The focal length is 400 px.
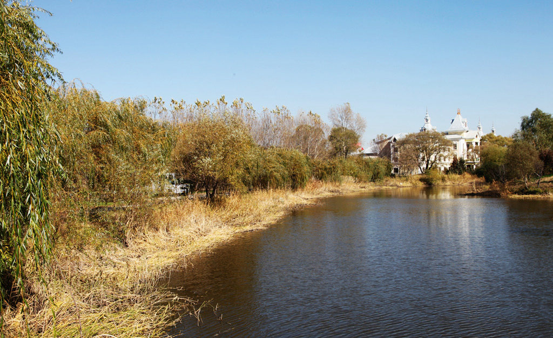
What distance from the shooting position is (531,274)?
11242mm

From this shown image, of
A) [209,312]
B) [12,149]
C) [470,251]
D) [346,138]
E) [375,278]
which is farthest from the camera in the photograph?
[346,138]

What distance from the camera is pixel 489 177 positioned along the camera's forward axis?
4728cm

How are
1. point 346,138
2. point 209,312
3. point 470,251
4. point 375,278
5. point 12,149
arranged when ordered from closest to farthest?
point 12,149 < point 209,312 < point 375,278 < point 470,251 < point 346,138

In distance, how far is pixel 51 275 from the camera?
797cm

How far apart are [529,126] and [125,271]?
197 ft

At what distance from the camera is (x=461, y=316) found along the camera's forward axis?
8383mm

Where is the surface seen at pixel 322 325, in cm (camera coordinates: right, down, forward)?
(91, 313, 805)

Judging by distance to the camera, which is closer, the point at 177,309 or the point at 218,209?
the point at 177,309

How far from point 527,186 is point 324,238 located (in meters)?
27.3

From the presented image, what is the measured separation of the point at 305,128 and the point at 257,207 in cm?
3270

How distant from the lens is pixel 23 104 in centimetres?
561

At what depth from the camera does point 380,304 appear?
918cm

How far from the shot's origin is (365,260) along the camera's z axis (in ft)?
43.5

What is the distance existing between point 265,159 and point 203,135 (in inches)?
399

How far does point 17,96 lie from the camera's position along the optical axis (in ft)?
18.3

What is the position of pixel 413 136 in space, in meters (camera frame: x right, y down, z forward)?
(22.22, -5.35, 65.44)

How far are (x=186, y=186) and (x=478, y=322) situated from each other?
16.2 metres

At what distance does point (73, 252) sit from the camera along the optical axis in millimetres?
9672

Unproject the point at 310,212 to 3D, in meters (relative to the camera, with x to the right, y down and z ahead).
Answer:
(2.25, 2.84, 26.45)

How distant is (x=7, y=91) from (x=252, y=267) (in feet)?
27.5

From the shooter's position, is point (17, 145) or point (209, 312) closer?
point (17, 145)

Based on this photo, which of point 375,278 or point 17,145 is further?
point 375,278
